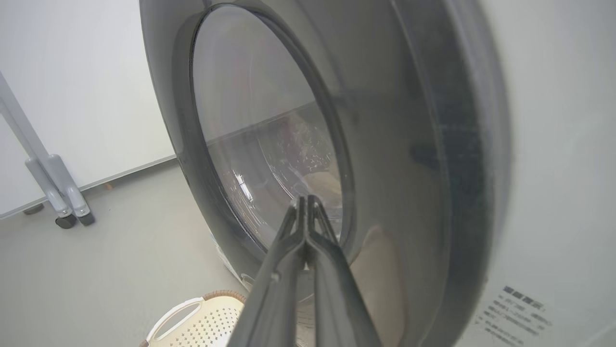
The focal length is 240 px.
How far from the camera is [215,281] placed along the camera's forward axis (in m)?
0.654

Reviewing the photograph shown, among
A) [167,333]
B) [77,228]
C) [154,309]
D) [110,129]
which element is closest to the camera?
[167,333]

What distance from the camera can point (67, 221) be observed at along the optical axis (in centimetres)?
80.5

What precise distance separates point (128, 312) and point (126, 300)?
37 millimetres

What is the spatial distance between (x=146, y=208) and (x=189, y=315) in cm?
61.3

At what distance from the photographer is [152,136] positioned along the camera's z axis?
1095mm

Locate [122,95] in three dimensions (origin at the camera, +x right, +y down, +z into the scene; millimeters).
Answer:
(-746, -310, 951)

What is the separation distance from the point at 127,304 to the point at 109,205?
0.496 m

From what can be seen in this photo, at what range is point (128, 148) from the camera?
104.7 centimetres

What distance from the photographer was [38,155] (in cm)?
82.1

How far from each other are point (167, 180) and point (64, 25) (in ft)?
2.096

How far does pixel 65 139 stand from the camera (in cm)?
87.6

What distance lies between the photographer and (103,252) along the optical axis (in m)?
0.717

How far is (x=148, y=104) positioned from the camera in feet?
3.380

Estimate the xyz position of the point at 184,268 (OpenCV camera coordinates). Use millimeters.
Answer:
(-353, 277, 684)

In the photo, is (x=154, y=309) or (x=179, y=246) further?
(x=179, y=246)

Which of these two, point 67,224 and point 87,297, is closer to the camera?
point 87,297
